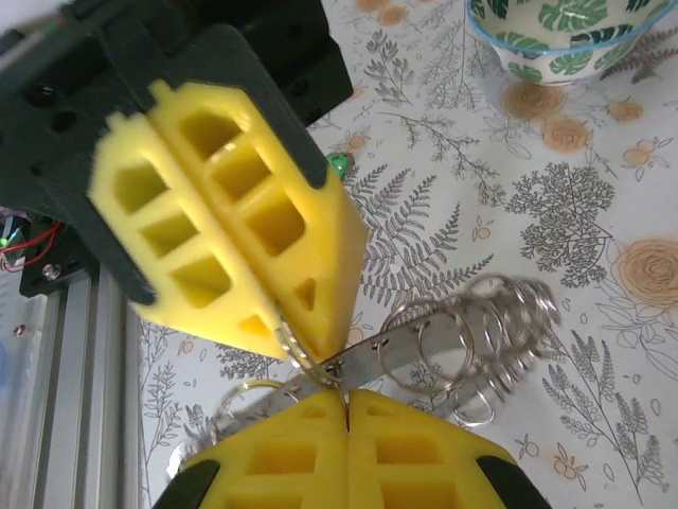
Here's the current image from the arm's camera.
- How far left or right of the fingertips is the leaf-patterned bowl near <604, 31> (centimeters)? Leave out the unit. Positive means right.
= 18.4
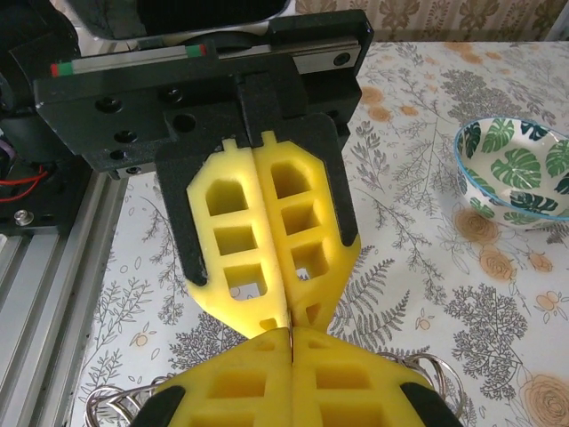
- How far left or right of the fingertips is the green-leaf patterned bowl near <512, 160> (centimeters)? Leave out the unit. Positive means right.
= 22.3
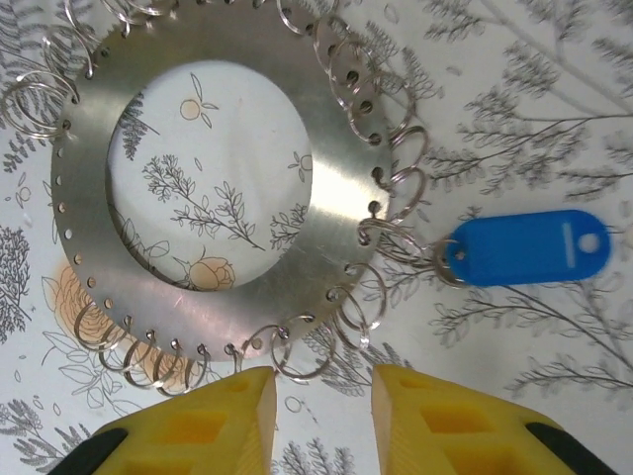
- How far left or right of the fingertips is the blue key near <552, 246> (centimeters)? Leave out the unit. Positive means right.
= 7.2
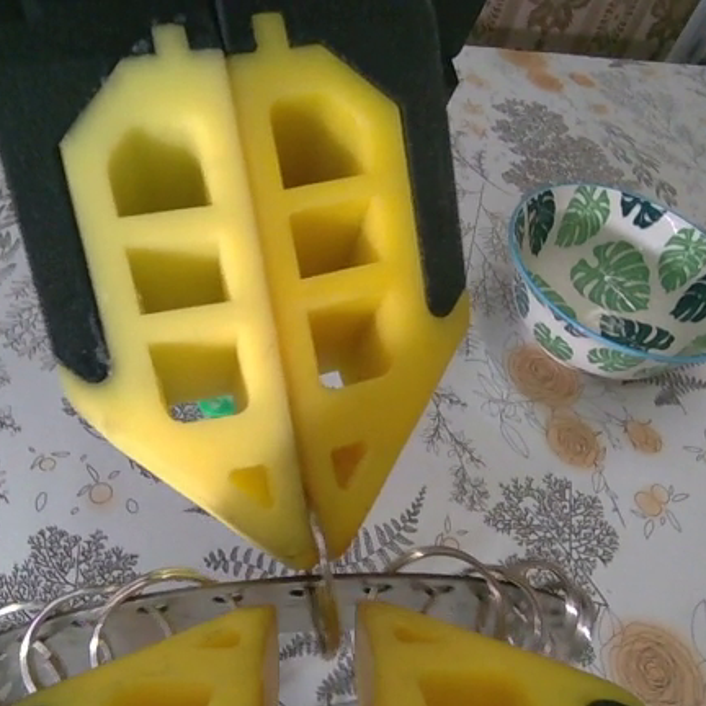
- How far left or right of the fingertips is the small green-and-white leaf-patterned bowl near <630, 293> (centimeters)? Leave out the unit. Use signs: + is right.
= 17.9
